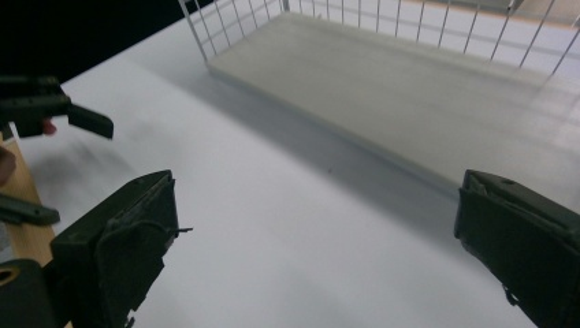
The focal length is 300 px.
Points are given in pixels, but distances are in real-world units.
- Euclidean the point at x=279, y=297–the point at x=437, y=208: 12.9 cm.
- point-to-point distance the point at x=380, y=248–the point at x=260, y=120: 17.5 cm.
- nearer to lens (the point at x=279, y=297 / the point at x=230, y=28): The point at x=279, y=297.
